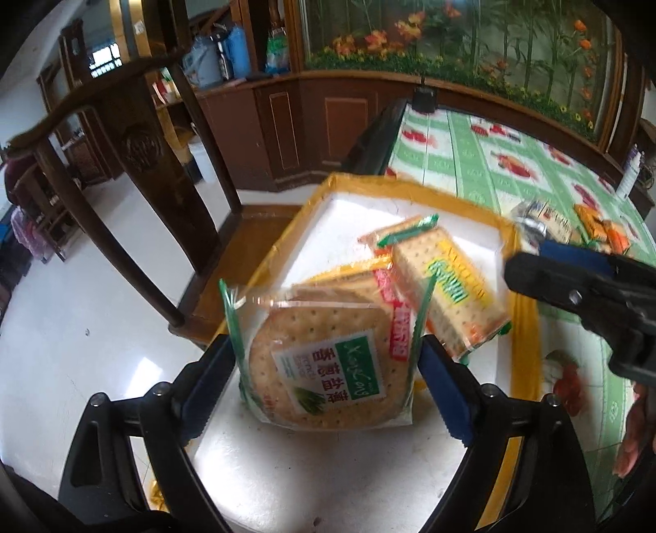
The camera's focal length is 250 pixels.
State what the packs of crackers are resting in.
The packs of crackers are in a white tray with a yellow-orange rim.

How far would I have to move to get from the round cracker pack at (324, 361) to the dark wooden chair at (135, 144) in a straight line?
Roughly 49.2 centimetres

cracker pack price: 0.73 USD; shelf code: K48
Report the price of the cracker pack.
0.73 USD

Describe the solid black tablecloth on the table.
The tablecloth is not solid black; it is green and white checked with red fruit pictures.

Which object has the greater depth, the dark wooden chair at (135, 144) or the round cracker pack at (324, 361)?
The dark wooden chair

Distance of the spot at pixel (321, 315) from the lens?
Roughly 10.1 centimetres

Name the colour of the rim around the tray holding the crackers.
yellow-orange

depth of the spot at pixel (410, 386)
Roughly 10.1 centimetres

